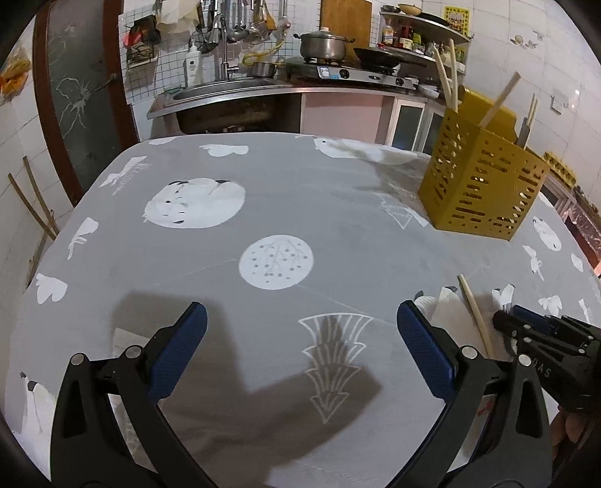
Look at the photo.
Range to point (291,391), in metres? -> 0.120
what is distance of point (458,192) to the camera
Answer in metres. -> 0.201
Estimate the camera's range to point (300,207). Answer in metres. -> 0.240
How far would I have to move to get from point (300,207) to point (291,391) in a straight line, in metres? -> 0.174
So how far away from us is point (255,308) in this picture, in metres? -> 0.161
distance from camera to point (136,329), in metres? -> 0.133
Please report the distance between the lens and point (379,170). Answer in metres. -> 0.307
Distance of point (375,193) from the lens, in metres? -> 0.268
